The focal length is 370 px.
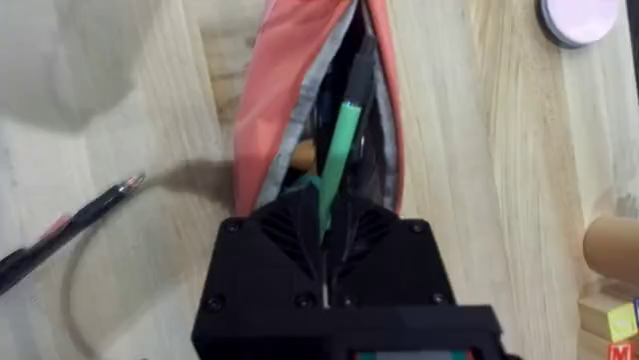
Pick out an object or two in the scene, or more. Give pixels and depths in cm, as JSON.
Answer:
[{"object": "green pen", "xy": [343, 140], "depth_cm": 18.9}, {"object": "bag", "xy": [270, 110], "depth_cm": 21.1}, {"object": "white disc", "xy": [578, 15], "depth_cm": 33.9}, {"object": "dark stick", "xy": [62, 228], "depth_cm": 24.8}]

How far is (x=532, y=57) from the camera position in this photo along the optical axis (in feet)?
1.112

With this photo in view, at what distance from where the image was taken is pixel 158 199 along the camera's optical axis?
26.7 centimetres

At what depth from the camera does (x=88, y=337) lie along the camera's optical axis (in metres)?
0.258

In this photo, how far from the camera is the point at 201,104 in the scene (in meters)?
0.273

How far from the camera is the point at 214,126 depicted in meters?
0.275

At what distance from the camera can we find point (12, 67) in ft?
0.803

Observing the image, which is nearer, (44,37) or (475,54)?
(44,37)

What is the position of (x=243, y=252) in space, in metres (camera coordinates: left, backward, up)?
(0.033, -0.147, -0.031)

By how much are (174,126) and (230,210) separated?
74 millimetres

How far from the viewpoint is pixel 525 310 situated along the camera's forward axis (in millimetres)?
342

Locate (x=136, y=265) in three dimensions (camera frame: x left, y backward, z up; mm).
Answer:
(136, -264, -66)

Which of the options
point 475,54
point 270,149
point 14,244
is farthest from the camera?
point 475,54

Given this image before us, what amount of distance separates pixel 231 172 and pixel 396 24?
0.184 m

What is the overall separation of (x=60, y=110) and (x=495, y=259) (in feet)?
1.211

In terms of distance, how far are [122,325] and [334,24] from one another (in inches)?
9.92

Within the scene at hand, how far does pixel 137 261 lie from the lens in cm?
26.4

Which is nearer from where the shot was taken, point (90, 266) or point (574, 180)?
point (90, 266)
